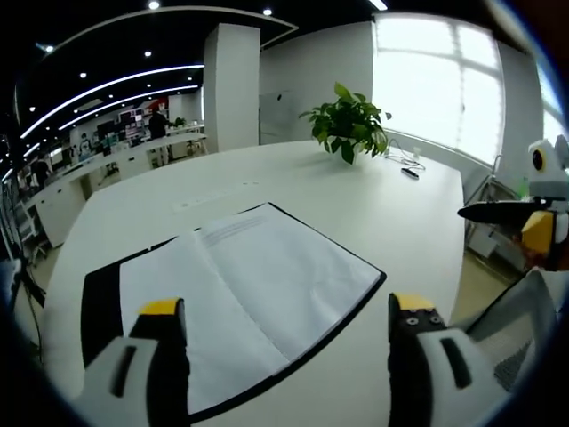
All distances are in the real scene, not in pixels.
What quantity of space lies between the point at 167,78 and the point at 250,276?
679.9 cm

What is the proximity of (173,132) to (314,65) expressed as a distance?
11.469 ft

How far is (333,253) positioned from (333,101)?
270.8cm

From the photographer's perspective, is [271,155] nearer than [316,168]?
No

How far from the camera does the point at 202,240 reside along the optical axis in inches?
12.39

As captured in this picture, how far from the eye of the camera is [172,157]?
389.3cm

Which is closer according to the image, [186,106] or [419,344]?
[419,344]

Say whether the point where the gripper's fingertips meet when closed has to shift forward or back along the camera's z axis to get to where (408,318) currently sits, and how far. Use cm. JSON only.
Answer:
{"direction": "back", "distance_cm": 4.9}

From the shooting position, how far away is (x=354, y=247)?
1.058 ft

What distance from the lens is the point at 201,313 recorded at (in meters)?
0.19

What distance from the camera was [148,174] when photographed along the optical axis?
71.6cm

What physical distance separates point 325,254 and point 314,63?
318.3 centimetres

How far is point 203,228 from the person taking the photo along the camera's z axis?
34.8 cm

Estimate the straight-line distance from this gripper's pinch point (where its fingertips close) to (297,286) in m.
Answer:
0.13

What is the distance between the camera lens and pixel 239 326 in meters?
0.18

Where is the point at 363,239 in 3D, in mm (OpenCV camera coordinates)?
(149, 51, 342)

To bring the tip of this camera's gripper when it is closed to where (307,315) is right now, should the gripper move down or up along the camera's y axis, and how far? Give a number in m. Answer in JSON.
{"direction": "down", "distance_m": 0.062}

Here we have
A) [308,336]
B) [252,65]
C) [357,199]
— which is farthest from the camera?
[252,65]

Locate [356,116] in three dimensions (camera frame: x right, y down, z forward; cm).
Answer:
(29.9, -41.3, 67.8)

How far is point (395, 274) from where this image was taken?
10.30 inches

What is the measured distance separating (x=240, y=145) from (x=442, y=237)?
2.88 meters

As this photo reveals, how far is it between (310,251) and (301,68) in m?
3.33

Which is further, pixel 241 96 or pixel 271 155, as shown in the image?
pixel 241 96

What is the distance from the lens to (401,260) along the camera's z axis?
0.29 meters

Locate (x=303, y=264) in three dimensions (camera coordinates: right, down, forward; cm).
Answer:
(2.5, 7.6, 27.2)

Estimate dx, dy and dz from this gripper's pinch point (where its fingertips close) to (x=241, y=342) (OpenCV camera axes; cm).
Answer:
(-5.3, 8.4, 5.0)

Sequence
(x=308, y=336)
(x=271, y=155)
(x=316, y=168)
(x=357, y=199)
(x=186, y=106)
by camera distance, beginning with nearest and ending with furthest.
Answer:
(x=308, y=336), (x=357, y=199), (x=316, y=168), (x=271, y=155), (x=186, y=106)
